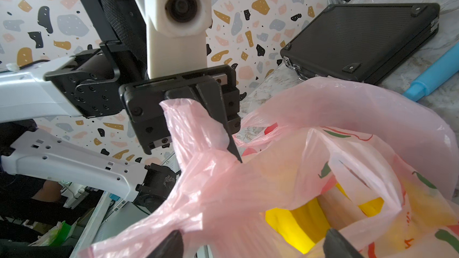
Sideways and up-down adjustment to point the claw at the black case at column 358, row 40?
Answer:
right by 0.220 m / up by 0.085 m
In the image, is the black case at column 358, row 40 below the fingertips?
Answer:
no
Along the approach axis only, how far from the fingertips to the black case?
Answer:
0.374 m
